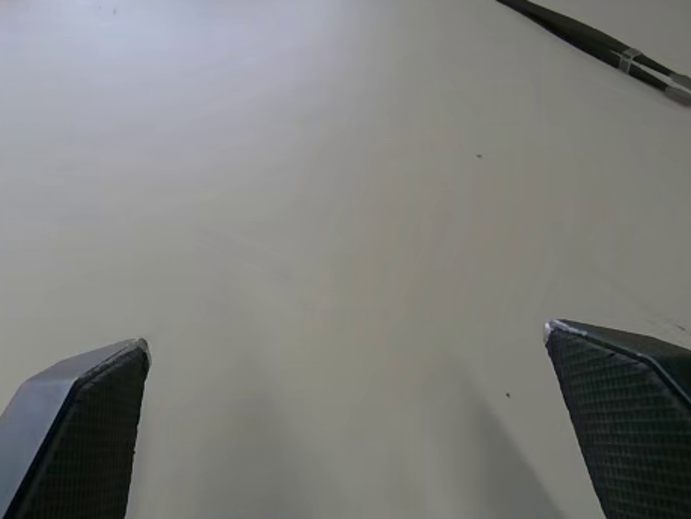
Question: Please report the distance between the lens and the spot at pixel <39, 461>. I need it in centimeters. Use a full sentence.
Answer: From the viewpoint of this photo, the spot at pixel <39, 461> is 5.9 centimeters away.

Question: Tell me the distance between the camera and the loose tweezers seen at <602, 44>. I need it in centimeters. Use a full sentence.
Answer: The loose tweezers seen at <602, 44> lie at roughly 23.8 centimeters from the camera.

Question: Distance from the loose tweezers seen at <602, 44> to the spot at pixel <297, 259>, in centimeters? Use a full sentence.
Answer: In the real scene, the spot at pixel <297, 259> and the loose tweezers seen at <602, 44> are separated by 16.0 centimeters, point to point.

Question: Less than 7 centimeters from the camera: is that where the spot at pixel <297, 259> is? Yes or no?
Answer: No

